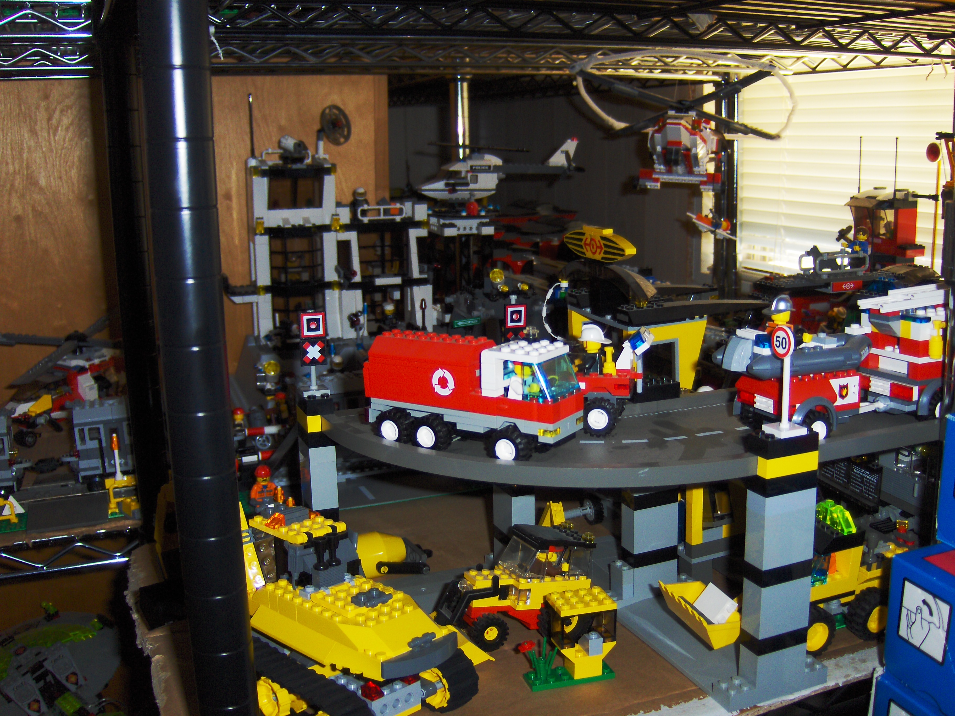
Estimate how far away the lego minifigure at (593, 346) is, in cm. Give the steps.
Edge pixels: (587, 322), (598, 372)
Real span ≈ 2.9 cm
Span in the image = √((598 − 587)² + (372 − 322)²) = 51 px
Focal length ≈ 970 px
Depth = focal length × real span / span in the image = 970 × 2.9 / 51 = 55.2 cm
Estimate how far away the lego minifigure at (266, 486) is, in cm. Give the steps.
Edge pixels: (259, 465), (259, 511)
Real span ≈ 3.3 cm
Span in the image = 511 − 465 = 46 px
Depth = focal length × real span / span in the image = 970 × 3.3 / 46 = 69.6 cm
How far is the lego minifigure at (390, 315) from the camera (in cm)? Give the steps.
Edge pixels: (387, 300), (391, 329)
Real span ≈ 2.7 cm
Span in the image = √((391 − 387)² + (329 − 300)²) = 29 px
Depth = focal length × real span / span in the image = 970 × 2.7 / 29 = 90.3 cm
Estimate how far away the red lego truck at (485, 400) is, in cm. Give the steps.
Edge pixels: (364, 387), (583, 402)
Real span ≈ 11.4 cm
Span in the image = √((583 − 364)² + (402 − 387)²) = 220 px
Depth = focal length × real span / span in the image = 970 × 11.4 / 220 = 50.3 cm
